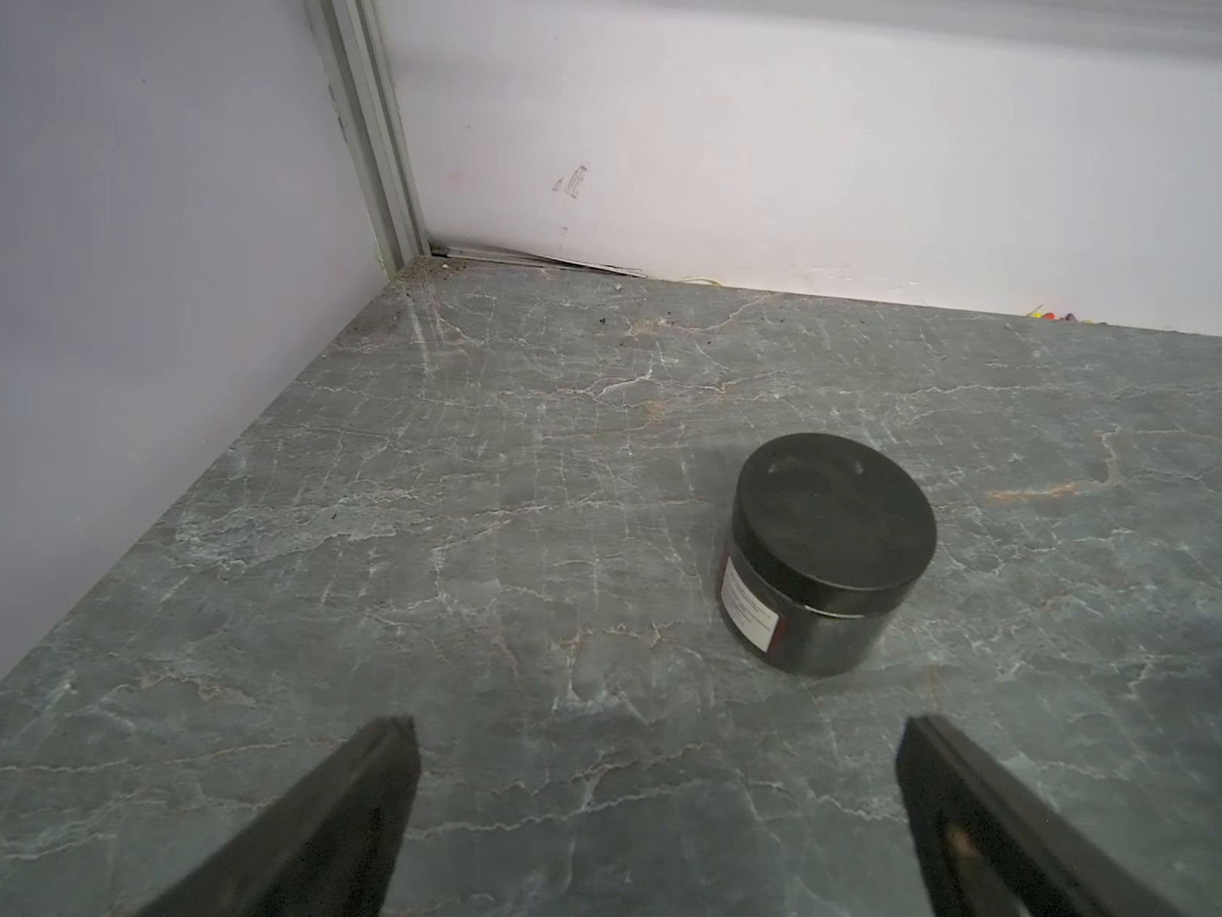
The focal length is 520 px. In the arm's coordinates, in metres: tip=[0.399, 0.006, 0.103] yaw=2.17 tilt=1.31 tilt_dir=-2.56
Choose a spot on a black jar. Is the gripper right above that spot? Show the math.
Black jar: pixel (829, 548)
Where the gripper would land: (633, 875)
Offset right in the image ≈ 0.062 m
Offset up in the image ≈ 0.069 m
Image right, in the arm's axes = (cos(yaw), sin(yaw)) = (cos(2.17), sin(2.17)) = (-0.564, 0.826)
Image up, in the arm's axes = (-sin(yaw), cos(yaw)) = (-0.826, -0.564)
Move = offset right × image right + offset up × image up = 0.062 × (-0.564, 0.826) + 0.069 × (-0.826, -0.564) = (-0.092, 0.012) m
Target = tip + move = (0.399, 0.006) + (-0.092, 0.012) = (0.307, 0.018) m
Length of the move = √((-0.092)² + 0.012²) = 0.093 m
Lined up (within 0.02 m)? 0.093 ≥ 0.02, so no
